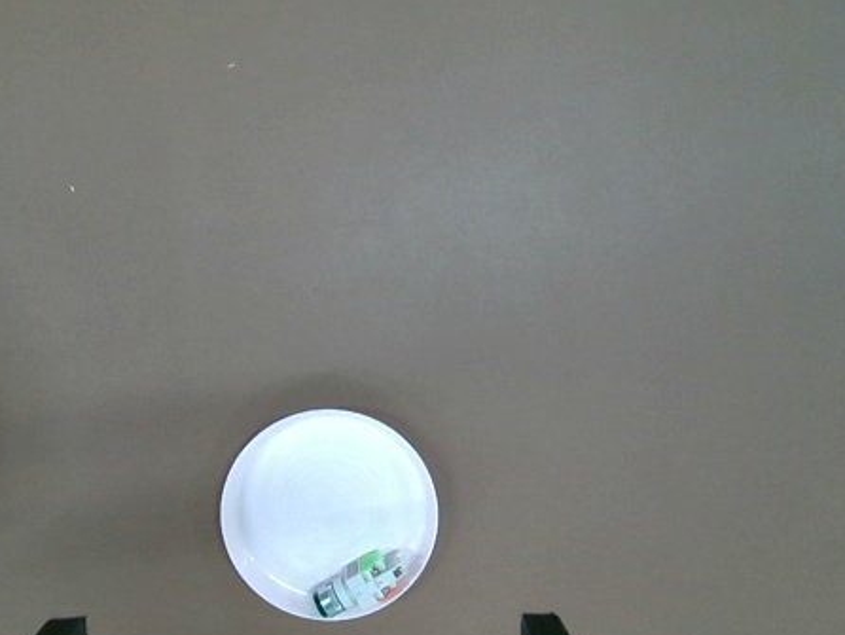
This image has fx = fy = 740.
Prompt: need width of the plate at (330, 491)
(in centimeters)
Response: 18.2

Prompt: Estimate the camera's range to the plate at (330, 491). (in centimeters)
Response: 63.2

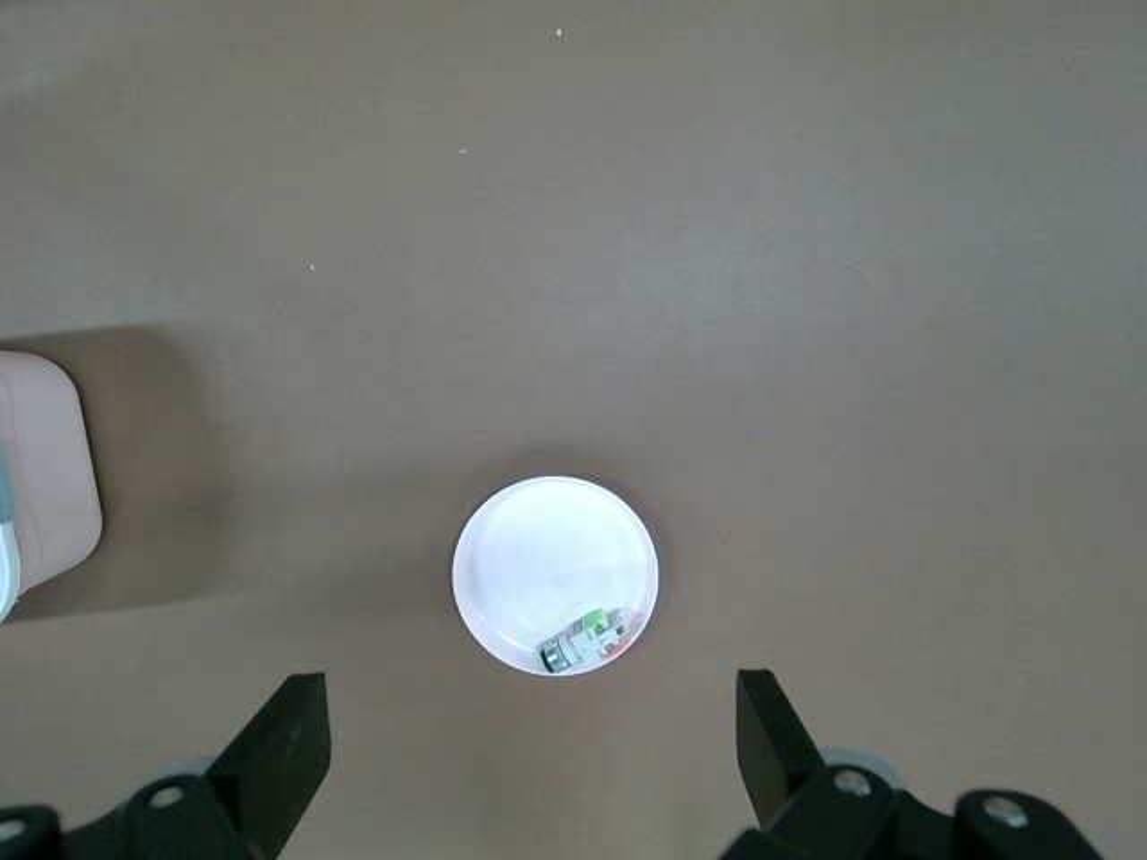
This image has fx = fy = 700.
Prompt: Estimate the camera's range to the plate at (556, 550). (in centimeters)
Response: 63.1

